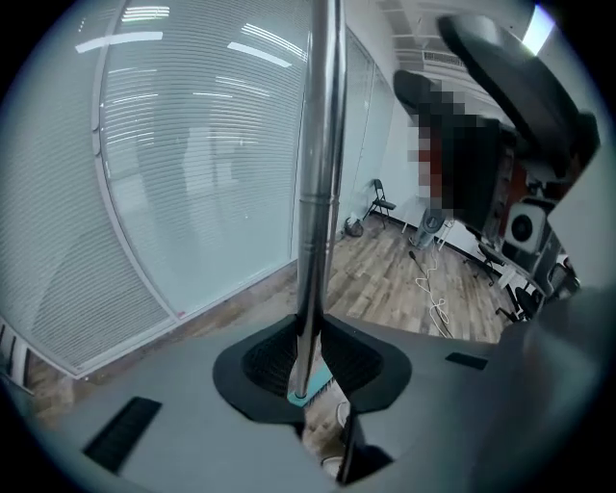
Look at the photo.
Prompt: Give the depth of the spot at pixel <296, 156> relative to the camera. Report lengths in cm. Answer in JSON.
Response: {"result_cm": 85.3}

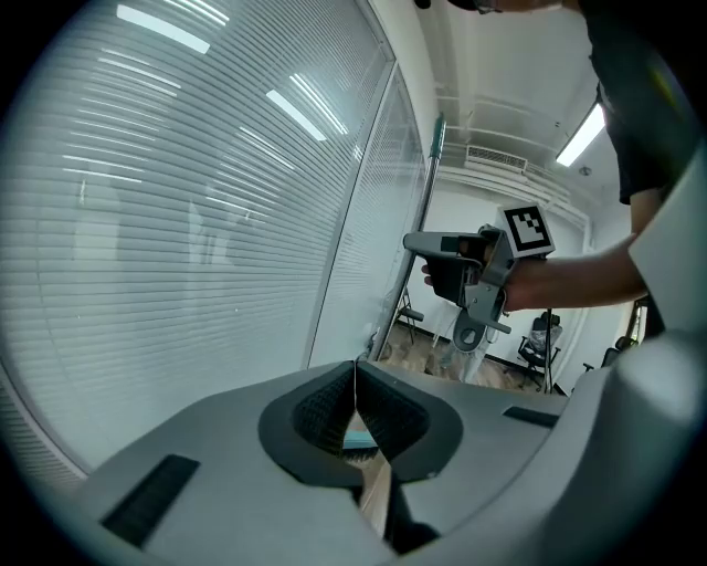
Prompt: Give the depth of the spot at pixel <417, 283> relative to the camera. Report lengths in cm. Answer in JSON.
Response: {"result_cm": 246.4}

